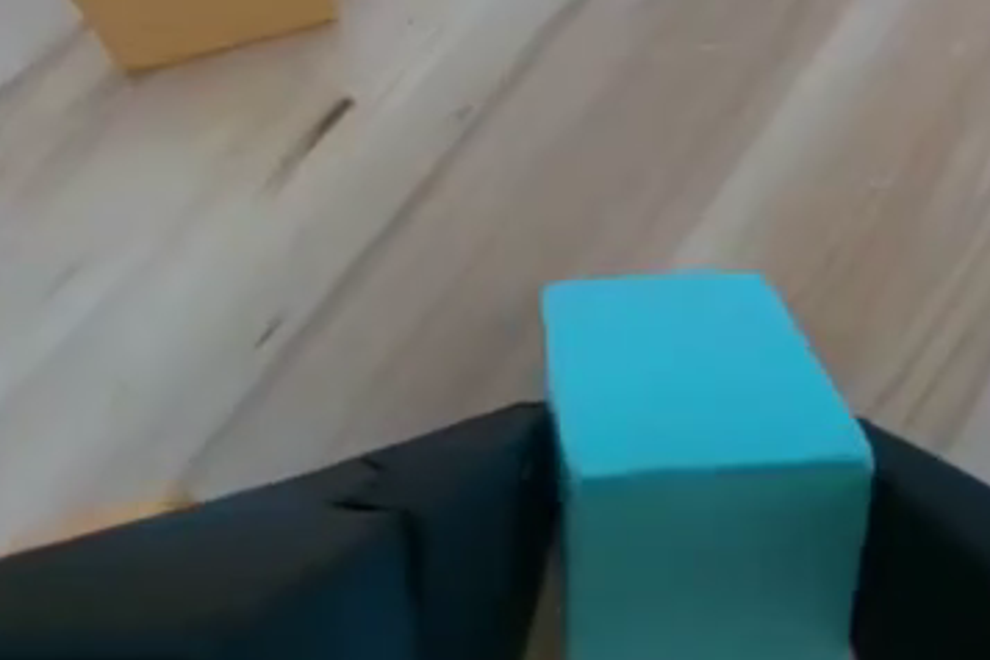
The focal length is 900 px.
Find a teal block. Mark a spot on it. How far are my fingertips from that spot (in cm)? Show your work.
Where the fingertips would meet: at (674, 457), depth ≈ 11.0 cm
Teal block: at (694, 519), depth ≈ 8.6 cm
Forward = object depth - fingertip depth = 8.6 - 11.0 = -2.4 cm
Right of the fingertips ≈ 0.0 cm
Down from the fingertips ≈ 0.2 cm
Straight-line distance = √(forward² + right² + down²) = √((-2.4)² + 0.0² + 0.2²) = 2.4 cm
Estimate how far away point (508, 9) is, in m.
0.131
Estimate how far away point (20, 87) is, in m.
0.120
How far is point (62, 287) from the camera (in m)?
0.112
